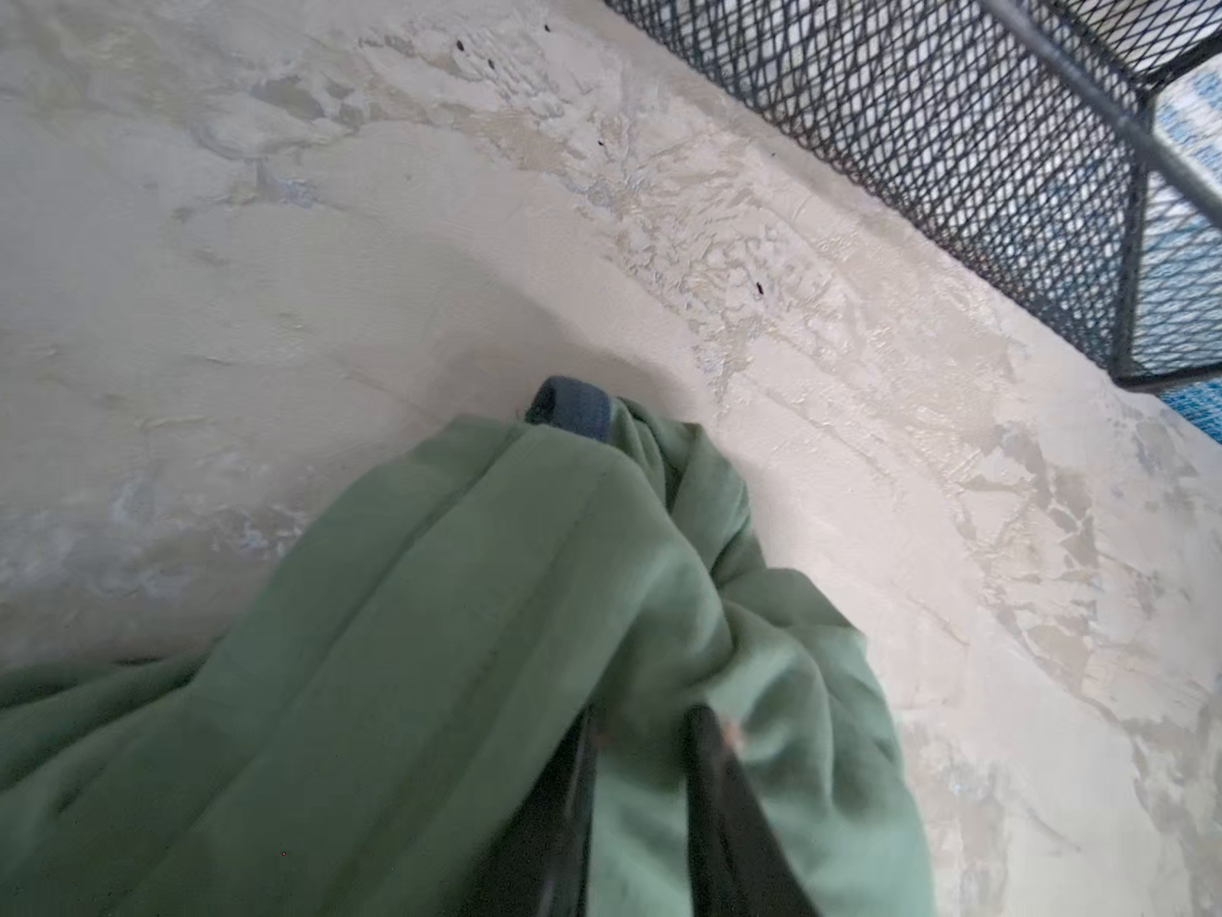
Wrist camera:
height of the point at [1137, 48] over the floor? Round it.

9 cm

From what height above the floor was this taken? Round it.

17 cm

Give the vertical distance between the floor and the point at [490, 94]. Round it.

0 cm

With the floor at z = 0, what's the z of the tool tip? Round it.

7 cm

